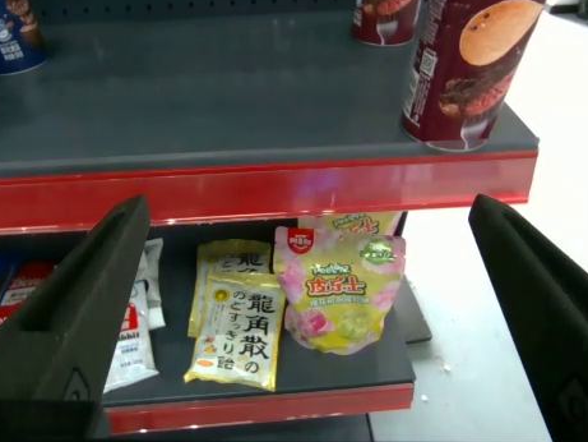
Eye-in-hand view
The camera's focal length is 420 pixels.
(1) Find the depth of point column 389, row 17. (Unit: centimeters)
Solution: About 42.7 cm.
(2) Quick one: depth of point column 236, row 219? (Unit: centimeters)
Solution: About 31.2 cm.
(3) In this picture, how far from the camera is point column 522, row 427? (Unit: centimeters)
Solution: About 110.6 cm.
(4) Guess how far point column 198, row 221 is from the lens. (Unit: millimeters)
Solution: About 309 mm.
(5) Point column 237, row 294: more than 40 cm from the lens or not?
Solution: Yes.
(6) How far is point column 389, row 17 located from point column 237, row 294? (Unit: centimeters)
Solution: About 47.0 cm.
